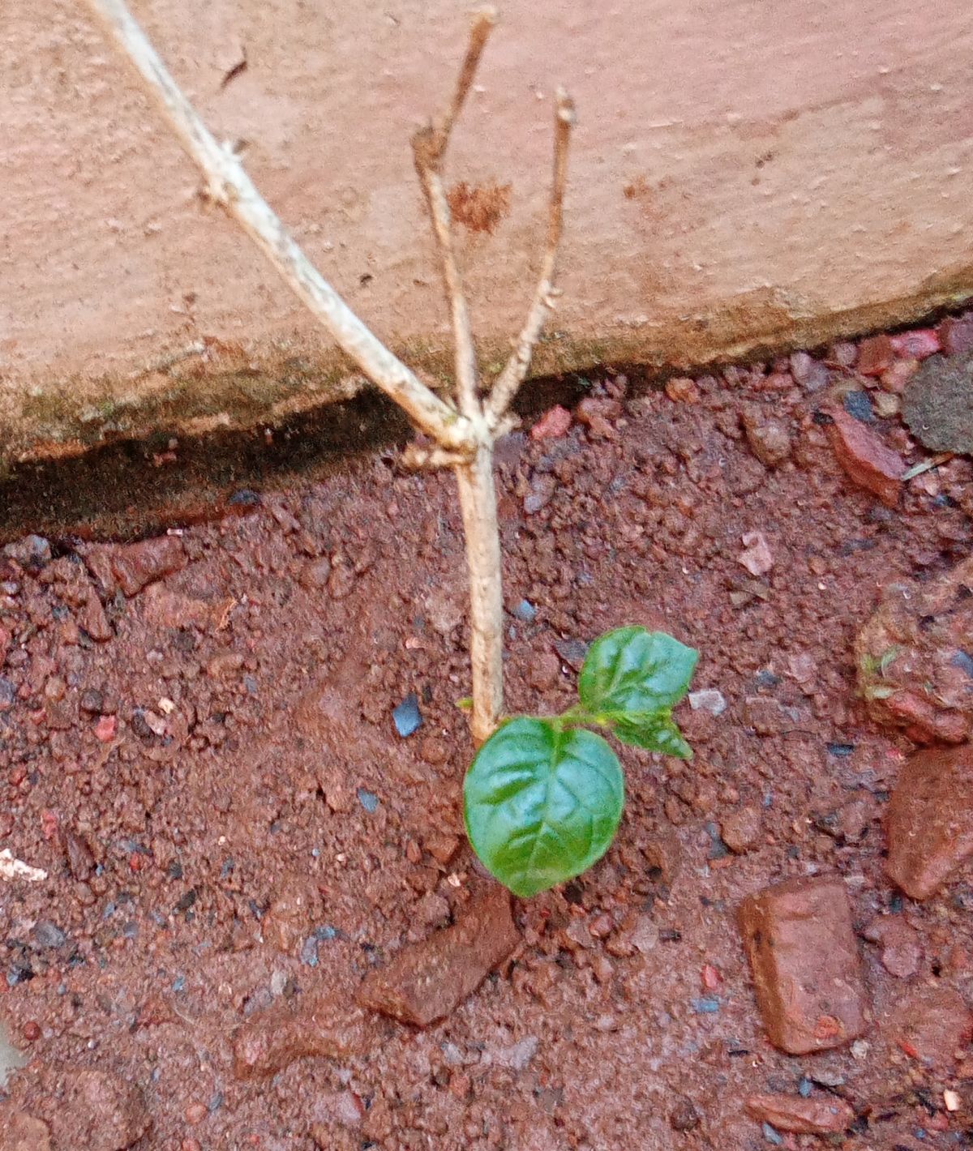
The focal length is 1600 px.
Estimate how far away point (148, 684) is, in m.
0.523
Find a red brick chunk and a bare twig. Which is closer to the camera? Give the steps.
Red brick chunk: pixel (803, 964), depth ≈ 46.4 cm
Bare twig: pixel (440, 211), depth ≈ 39.6 cm
Comparison: 39.6 < 46.4
Closer: bare twig
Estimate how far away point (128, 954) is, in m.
0.498
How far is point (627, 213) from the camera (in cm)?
49.9
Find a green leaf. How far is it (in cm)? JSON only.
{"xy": [542, 802], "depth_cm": 41.9}
